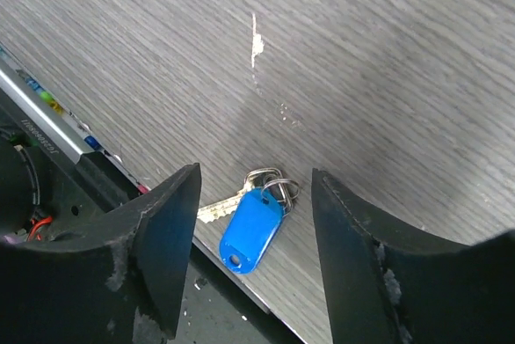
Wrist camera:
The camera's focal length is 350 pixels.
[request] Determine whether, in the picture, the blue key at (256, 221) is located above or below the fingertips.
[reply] below
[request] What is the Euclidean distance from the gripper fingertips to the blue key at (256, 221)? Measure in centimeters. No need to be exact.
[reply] 2 cm
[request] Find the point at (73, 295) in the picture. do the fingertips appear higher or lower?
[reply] higher
